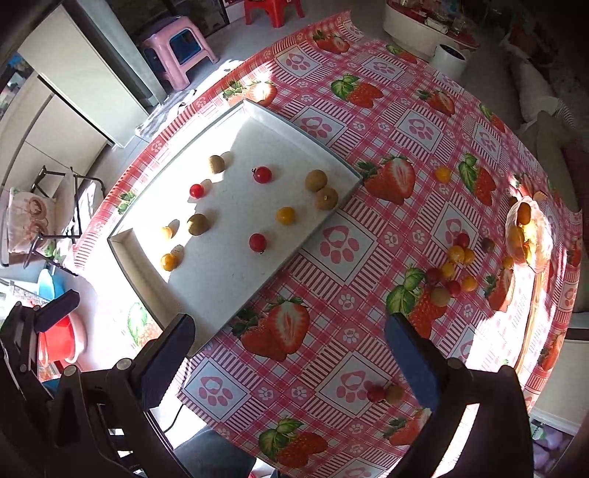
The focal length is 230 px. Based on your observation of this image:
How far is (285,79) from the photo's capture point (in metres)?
0.32

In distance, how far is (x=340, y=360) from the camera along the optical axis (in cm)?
24.0

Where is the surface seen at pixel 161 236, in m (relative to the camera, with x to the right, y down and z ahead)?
(-0.168, -0.018, 0.266)

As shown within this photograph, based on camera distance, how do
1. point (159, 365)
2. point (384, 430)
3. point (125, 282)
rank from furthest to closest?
point (125, 282) > point (384, 430) > point (159, 365)

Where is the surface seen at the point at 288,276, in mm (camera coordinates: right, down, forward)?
(0, 29, 261)

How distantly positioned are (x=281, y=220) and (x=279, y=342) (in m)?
0.14

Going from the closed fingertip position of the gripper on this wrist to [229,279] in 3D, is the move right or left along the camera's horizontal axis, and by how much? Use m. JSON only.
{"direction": "left", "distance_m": 0.071}

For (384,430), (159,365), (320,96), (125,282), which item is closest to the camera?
(159,365)

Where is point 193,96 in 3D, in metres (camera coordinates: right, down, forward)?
(-0.562, -0.912, 1.027)

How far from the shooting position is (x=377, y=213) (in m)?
0.27

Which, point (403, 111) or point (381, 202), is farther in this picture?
point (403, 111)

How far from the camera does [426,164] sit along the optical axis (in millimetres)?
273

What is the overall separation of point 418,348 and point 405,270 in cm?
20.1

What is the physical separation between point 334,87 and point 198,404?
20.98 inches

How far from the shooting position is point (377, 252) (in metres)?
0.26

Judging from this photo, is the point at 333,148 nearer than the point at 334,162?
No

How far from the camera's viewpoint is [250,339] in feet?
0.83

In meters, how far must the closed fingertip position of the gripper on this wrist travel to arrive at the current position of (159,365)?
0.08

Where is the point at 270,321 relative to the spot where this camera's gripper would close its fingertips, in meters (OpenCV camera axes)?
(-0.023, 0.046, 0.125)

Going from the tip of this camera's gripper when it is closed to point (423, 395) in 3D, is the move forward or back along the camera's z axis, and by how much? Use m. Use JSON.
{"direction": "back", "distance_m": 0.066}

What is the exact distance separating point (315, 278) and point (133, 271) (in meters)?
0.25

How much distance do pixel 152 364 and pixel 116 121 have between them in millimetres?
1482

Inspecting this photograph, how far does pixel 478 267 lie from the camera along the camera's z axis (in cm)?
24.2

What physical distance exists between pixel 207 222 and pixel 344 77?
34.8 centimetres

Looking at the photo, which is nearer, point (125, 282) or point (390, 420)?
point (390, 420)

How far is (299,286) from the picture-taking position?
0.26 m

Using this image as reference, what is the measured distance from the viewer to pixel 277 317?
0.26 meters
